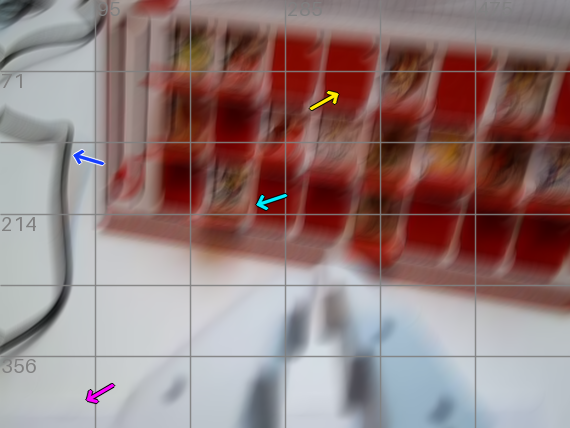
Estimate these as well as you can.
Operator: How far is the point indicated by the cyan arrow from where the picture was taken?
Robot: 26.8 centimeters
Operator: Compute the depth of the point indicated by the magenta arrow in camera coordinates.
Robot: 22.7 centimeters
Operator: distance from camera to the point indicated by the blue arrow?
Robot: 32.6 centimeters
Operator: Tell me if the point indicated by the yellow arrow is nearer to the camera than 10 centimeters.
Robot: no
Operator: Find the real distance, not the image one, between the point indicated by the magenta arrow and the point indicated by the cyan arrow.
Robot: 14.8 centimeters
